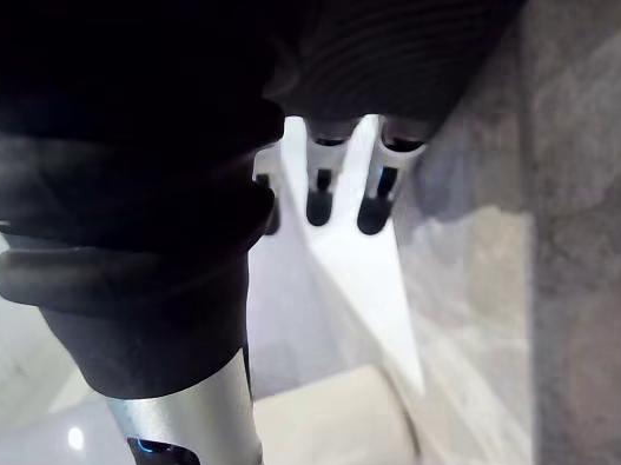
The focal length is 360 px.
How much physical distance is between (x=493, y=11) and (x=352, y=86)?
2.9 centimetres

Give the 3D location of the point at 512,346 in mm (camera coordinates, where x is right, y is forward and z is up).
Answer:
(80, 139, -45)

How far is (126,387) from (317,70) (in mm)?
80

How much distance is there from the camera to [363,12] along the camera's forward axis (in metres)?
0.065

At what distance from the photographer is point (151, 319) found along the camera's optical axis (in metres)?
0.066

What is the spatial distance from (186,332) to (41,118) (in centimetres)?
4.4

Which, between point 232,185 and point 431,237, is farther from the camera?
point 431,237

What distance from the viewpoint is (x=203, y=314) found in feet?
0.232

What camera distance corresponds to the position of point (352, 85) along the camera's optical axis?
8.4cm

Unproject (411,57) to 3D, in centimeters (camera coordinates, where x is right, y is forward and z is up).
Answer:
(2.1, 7.8, 3.7)

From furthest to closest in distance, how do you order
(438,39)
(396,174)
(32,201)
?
(396,174) → (438,39) → (32,201)

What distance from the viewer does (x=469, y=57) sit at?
80 millimetres

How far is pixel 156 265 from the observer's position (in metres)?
0.060

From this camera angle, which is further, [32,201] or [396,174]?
[396,174]

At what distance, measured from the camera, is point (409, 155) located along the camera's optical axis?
0.404 ft

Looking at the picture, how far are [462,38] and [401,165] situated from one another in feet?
0.187

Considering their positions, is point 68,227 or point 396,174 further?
point 396,174

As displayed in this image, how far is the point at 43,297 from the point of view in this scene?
5.9 centimetres

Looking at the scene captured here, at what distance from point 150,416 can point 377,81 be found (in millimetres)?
93

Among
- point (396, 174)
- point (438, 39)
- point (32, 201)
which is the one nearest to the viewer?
point (32, 201)

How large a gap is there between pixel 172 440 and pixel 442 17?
108 mm

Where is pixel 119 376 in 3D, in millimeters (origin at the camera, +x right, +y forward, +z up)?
(-41, 73, -31)

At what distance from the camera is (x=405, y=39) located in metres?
0.073
